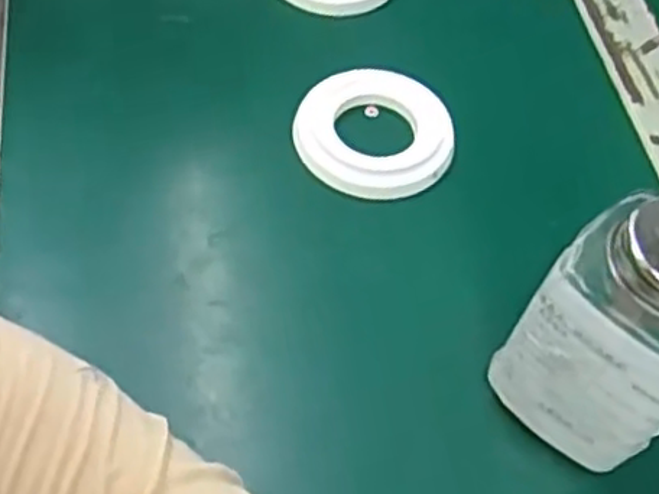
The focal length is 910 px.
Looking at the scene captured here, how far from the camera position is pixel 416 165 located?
0.41 m

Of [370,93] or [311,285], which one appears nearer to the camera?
[311,285]

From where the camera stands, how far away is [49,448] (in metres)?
0.27

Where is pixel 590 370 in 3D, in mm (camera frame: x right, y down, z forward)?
(84, 40, 303)

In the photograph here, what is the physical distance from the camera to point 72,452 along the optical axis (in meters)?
0.27

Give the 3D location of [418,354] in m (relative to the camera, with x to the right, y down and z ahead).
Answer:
(0.034, 0.042, 0.356)

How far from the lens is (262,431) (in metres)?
0.34

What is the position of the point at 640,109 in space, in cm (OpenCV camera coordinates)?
(15.3, -6.8, 45.8)

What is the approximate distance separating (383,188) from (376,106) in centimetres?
5.0

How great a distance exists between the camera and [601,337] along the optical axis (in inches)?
11.40

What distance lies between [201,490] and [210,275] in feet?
0.40

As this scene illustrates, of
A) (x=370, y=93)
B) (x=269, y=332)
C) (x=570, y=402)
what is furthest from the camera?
(x=370, y=93)

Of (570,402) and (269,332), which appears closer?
(570,402)

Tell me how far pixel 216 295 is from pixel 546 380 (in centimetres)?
13.3

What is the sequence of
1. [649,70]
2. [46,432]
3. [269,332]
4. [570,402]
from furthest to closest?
[649,70] > [269,332] > [570,402] > [46,432]

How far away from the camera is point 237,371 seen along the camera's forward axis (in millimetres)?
351

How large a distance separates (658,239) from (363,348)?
12.1 centimetres

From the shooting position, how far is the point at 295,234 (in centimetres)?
39.0

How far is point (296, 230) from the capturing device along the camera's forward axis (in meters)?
0.39

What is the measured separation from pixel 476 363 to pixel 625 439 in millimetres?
64

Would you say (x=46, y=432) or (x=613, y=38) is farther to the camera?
(x=613, y=38)

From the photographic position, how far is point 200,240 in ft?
1.27

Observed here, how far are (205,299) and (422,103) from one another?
0.473 feet
